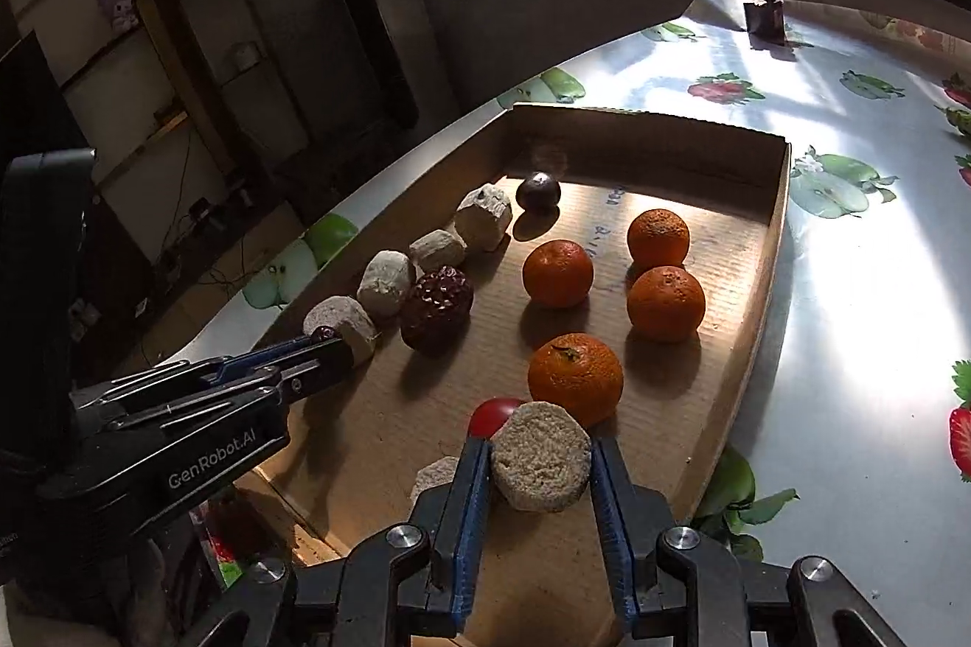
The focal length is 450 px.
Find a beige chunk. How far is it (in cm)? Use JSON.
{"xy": [540, 447], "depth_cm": 11.2}
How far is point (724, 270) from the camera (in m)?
0.212
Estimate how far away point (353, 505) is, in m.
0.172
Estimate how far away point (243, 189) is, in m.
1.428
